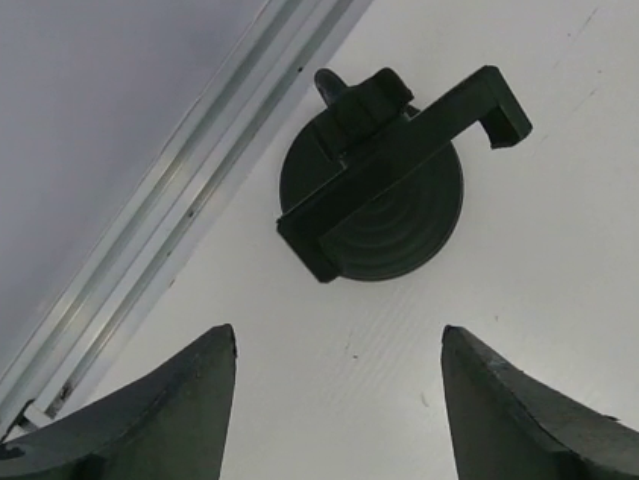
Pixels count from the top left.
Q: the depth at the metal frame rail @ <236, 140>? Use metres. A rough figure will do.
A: 0.41 metres
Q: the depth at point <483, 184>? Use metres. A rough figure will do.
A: 0.36 metres
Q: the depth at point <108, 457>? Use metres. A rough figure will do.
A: 0.07 metres
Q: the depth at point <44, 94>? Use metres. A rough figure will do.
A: 0.33 metres
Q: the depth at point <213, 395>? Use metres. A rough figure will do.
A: 0.12 metres
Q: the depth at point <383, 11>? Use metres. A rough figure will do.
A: 0.38 metres
